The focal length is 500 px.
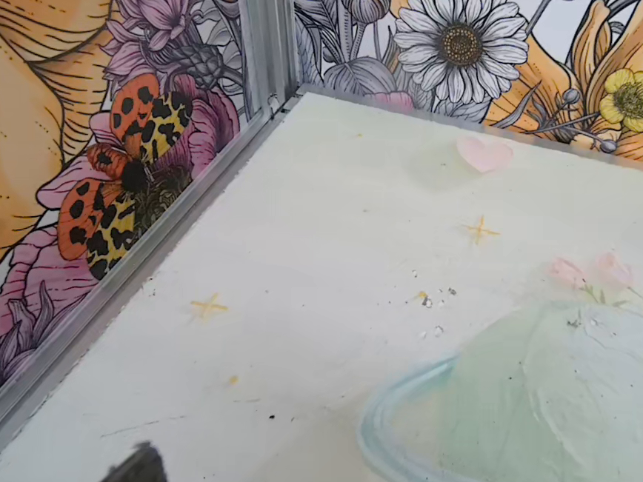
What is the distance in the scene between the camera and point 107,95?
375 millimetres

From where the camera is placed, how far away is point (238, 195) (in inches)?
16.26

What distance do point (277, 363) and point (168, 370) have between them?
0.198ft

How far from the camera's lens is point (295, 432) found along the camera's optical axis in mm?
282

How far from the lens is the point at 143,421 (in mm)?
294

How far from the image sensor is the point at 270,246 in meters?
0.373

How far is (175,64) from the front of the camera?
1.406 ft

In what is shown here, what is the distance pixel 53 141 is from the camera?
347 mm

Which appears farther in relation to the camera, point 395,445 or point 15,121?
point 15,121

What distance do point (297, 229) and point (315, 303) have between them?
0.222 feet

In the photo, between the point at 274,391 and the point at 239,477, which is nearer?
the point at 239,477

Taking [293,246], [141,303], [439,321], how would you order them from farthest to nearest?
[293,246]
[141,303]
[439,321]

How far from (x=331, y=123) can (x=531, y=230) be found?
0.211 meters

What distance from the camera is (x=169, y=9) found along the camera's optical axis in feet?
1.330

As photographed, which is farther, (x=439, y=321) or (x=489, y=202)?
(x=489, y=202)

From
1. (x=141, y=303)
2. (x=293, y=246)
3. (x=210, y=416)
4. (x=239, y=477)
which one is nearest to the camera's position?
(x=239, y=477)

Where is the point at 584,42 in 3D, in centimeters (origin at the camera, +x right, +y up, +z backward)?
(23.5, 16.6, -39.9)

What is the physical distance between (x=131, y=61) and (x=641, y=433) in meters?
0.405

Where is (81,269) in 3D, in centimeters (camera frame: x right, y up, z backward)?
(-16.7, -1.7, -40.3)

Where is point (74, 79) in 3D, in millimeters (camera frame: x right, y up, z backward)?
(-152, 98, -347)

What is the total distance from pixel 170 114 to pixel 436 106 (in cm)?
25.6

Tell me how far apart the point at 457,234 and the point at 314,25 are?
0.897 feet

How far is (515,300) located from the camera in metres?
0.325
